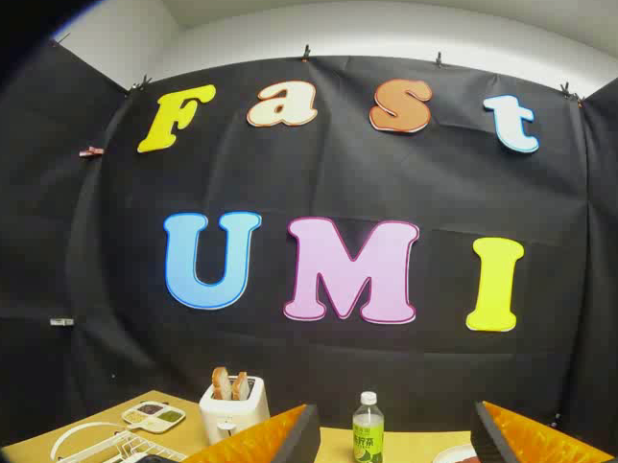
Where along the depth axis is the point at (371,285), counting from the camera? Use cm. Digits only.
74.5
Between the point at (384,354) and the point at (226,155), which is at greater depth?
point at (226,155)
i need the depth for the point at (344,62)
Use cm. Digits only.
88.9
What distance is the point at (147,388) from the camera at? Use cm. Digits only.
79.2
